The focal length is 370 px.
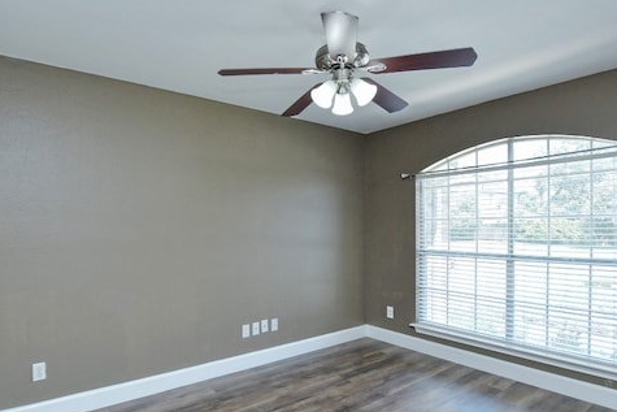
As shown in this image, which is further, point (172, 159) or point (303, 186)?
point (303, 186)

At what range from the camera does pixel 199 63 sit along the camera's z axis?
8.87 feet

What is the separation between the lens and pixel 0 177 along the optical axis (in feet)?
8.11

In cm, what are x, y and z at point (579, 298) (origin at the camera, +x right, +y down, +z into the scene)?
(219, 75, 300)

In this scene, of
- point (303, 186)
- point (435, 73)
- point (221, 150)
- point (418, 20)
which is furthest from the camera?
point (303, 186)

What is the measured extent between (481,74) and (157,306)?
3223 millimetres

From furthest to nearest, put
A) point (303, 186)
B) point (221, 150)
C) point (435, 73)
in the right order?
1. point (303, 186)
2. point (221, 150)
3. point (435, 73)

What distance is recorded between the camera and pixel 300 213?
13.4 feet

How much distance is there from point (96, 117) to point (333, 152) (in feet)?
8.22

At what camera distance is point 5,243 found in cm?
246

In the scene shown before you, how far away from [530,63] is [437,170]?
1400 millimetres

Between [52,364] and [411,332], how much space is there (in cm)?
340

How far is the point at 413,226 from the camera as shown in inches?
165

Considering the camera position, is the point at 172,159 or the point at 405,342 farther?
the point at 405,342

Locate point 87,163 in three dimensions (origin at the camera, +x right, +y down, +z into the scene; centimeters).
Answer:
(-169, -32, 281)

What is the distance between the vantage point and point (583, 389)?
289 centimetres

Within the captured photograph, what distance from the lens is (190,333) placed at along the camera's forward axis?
3.20 m

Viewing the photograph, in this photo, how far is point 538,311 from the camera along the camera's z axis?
10.6 ft

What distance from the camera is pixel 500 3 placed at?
2081 millimetres

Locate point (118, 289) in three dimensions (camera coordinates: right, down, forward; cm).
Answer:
(-151, 67, 287)

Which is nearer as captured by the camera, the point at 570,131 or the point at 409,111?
the point at 570,131

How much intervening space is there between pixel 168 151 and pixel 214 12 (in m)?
1.44

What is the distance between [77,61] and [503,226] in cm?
378
